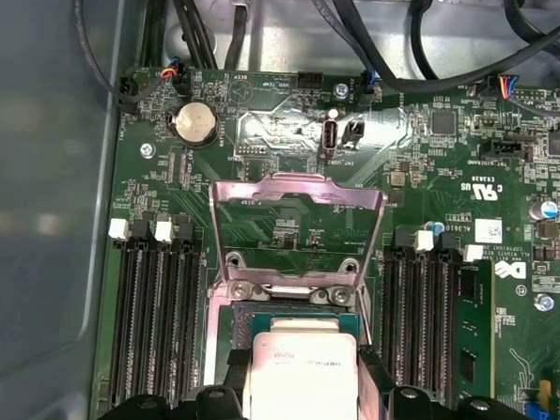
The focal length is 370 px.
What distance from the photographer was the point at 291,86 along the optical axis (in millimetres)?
188

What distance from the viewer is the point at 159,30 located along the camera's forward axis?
0.682ft

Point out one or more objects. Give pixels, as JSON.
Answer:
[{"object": "cpu cover", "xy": [294, 190]}]

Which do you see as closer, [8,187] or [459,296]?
[8,187]

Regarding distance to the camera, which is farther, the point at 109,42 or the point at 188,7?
the point at 188,7

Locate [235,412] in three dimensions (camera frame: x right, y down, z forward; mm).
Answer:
(-11, 52, 94)

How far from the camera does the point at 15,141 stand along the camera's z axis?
0.121 m

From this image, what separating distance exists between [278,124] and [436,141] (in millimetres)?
79

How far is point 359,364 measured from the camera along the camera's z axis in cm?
14.5

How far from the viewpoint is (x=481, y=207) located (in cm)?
18.0

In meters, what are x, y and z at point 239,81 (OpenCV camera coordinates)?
(-0.021, -0.065, 0.189)

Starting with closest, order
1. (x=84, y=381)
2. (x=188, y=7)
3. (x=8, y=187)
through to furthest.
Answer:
(x=8, y=187) < (x=84, y=381) < (x=188, y=7)

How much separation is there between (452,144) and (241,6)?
5.36 inches

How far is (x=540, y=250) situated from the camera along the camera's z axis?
176 mm

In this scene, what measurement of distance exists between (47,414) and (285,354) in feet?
0.320

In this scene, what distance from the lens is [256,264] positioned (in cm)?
17.8

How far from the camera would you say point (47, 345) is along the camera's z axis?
14.4cm

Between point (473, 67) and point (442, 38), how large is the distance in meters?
0.023
